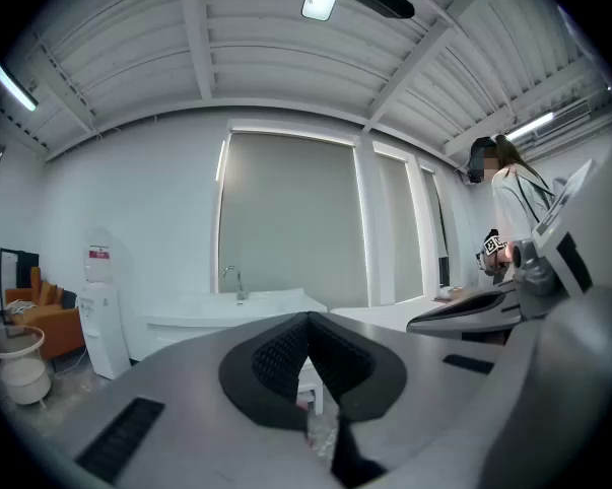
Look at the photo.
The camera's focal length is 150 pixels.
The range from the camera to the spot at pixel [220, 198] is 130.5 centimeters.
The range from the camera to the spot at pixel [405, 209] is 188.7 centimeters.
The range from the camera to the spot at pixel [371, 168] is 161.8 centimeters.
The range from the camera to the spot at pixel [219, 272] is 124.1 centimeters.
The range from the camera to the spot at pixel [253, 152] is 142.9 centimeters.
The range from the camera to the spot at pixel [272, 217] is 141.4 centimeters.
